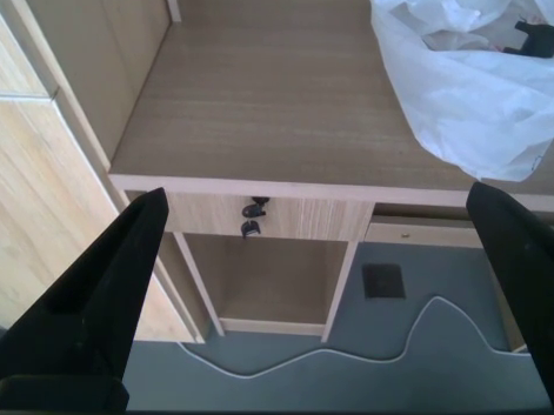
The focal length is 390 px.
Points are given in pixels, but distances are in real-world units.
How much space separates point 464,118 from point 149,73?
15.68 inches

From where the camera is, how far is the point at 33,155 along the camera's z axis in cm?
40.8

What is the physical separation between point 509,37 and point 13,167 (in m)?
0.629

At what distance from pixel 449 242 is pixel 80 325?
21.21 inches

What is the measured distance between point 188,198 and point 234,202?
55 mm

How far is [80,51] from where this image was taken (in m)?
0.371

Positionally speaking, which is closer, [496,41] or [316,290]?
[496,41]

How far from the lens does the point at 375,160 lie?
17.57 inches

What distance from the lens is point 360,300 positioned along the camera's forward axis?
3.414 ft

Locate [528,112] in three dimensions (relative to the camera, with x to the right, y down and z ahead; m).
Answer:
(0.243, -0.092, 0.372)

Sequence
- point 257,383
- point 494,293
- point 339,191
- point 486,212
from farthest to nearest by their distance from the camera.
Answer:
1. point 494,293
2. point 257,383
3. point 339,191
4. point 486,212

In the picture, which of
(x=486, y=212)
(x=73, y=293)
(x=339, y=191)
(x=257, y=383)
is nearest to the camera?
(x=73, y=293)

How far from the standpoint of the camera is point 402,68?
440 mm

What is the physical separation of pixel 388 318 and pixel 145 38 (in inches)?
33.53

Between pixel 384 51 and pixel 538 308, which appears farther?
pixel 384 51

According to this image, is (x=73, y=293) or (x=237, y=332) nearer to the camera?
(x=73, y=293)

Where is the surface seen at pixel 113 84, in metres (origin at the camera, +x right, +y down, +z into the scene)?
(-0.180, -0.137, 0.439)

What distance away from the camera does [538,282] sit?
0.308 ft

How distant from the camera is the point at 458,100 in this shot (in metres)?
0.393

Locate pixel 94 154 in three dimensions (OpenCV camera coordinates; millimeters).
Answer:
(-191, -56, 416)

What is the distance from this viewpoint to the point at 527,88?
36.4cm

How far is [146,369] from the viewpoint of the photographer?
37.14 inches

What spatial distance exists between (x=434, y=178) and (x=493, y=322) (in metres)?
0.762
